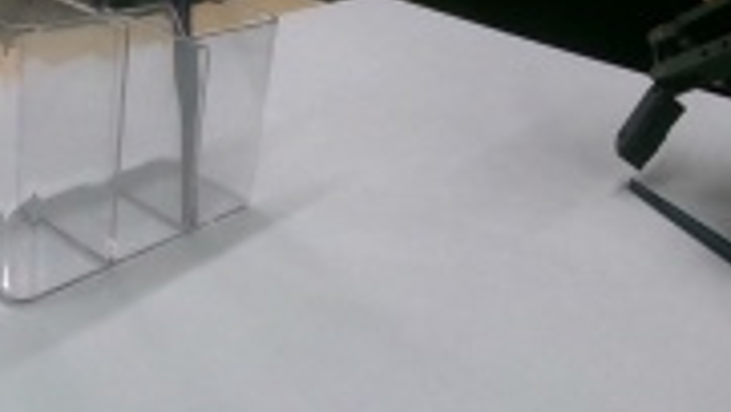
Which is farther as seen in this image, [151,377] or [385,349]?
[385,349]

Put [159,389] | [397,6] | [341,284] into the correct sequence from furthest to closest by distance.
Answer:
[397,6], [341,284], [159,389]

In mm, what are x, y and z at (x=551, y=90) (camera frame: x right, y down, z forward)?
(119, -77, 599)

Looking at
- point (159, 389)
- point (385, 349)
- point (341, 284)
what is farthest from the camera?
point (341, 284)

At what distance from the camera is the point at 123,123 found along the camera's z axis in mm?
292

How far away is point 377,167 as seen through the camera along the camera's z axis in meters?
0.444

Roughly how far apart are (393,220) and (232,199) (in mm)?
75

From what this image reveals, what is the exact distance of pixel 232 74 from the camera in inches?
13.15

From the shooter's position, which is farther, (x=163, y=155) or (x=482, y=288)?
(x=482, y=288)

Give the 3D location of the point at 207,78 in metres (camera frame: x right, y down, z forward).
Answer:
(-0.059, -0.048, 0.322)

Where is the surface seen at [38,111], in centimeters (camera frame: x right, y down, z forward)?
(-10.1, -2.9, 25.8)

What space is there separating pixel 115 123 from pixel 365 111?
24.2 centimetres

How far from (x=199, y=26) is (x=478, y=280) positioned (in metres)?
0.155

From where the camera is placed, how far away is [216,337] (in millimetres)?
297

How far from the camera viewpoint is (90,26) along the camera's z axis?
0.862ft

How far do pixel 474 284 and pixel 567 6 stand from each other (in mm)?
1082

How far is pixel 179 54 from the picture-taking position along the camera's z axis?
0.303 metres

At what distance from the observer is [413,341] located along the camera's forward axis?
1.048 feet

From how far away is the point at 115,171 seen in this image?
298mm

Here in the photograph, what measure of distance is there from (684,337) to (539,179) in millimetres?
130

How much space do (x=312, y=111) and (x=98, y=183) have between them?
219 millimetres

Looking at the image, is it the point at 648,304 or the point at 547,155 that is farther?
the point at 547,155

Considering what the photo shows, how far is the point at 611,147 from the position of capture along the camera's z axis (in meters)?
0.526
